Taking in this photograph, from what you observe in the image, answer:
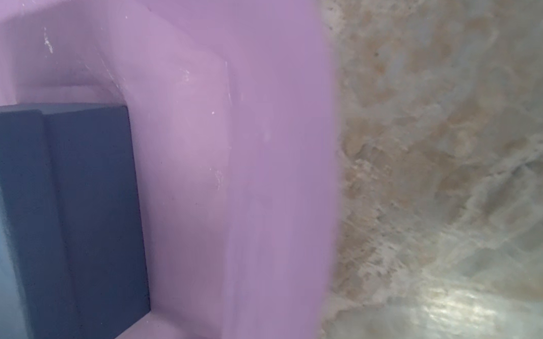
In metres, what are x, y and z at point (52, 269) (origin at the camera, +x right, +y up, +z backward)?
(-0.108, -0.046, -0.152)

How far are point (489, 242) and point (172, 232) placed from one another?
0.144 meters

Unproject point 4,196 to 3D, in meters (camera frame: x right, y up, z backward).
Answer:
(-0.117, -0.011, -0.133)

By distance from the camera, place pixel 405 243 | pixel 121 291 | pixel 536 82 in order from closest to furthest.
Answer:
1. pixel 536 82
2. pixel 405 243
3. pixel 121 291

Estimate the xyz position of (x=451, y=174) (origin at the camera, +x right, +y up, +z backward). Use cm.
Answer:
(5.8, -0.2, -12.5)

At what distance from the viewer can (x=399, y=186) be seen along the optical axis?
132mm

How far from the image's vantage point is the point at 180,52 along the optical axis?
16.0 cm

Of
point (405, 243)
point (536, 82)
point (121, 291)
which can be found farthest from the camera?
point (121, 291)

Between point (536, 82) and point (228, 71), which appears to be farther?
point (228, 71)

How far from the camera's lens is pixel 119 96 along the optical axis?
0.185 m

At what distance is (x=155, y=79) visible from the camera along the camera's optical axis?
170mm

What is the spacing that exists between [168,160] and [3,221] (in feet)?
0.264

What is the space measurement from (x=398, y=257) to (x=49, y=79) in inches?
8.99

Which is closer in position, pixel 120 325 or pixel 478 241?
pixel 478 241

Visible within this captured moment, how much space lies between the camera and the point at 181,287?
0.195 meters

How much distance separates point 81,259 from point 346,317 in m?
0.134

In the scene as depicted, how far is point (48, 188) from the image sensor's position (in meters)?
0.148

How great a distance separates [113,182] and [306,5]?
0.416 ft

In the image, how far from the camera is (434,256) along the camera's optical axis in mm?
132

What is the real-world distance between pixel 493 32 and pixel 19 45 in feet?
0.878

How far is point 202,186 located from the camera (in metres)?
0.171

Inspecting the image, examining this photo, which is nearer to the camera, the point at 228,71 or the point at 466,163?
the point at 466,163

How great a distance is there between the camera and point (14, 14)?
21.7 cm
